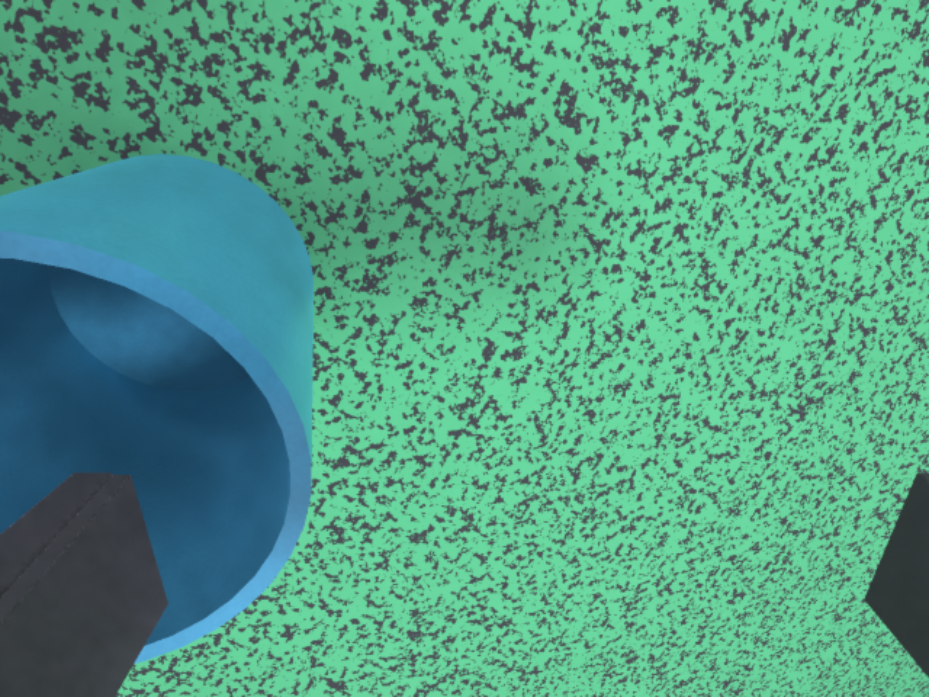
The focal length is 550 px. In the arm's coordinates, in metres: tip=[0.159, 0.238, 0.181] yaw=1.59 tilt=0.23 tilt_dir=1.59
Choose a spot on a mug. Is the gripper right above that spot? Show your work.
Mug: pixel (163, 372)
Going straight down, the gripper lands at: (411, 302)
Error right in the image ≈ -0.073 m
Error up in the image ≈ -0.015 m
Image right, in the arm's axes = (cos(yaw), sin(yaw)) = (cos(1.59), sin(1.59)) = (-0.019, 1.000)
Image up, in the arm's axes = (-sin(yaw), cos(yaw)) = (-1.000, -0.019)
Move = error right × image right + error up × image up = -0.073 × (-0.019, 1.000) + (-0.015) × (-1.000, -0.019) = (0.016, -0.073) m
Goal = tip + move = (0.159, 0.238) + (0.016, -0.073) = (0.175, 0.165) m
Length of the move = √(0.016² + (-0.073)²) = 0.075 m
Lined up (within 0.02 m)? 0.075 ≥ 0.02, so no
